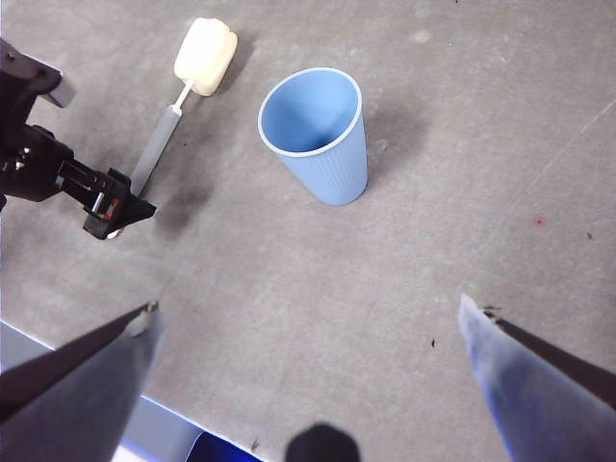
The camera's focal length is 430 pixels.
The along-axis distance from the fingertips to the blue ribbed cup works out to 26.9 cm.
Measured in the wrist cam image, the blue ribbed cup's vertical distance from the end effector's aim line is 2.3 cm up.
